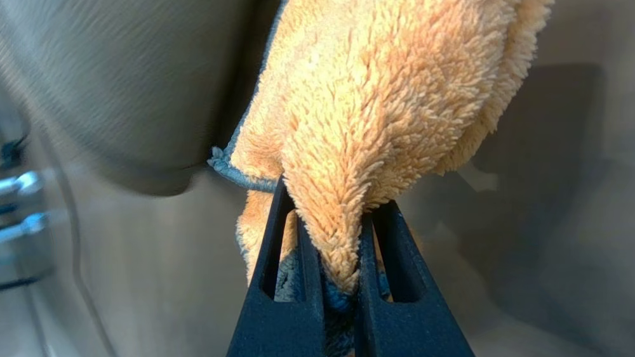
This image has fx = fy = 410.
Question: What's the range from the camera to the surface at 35,254 (m)? Just the number.
Answer: 1.354

Question: Where in the image can you see the small fuzzy orange-yellow cloth?
Answer: 396,86

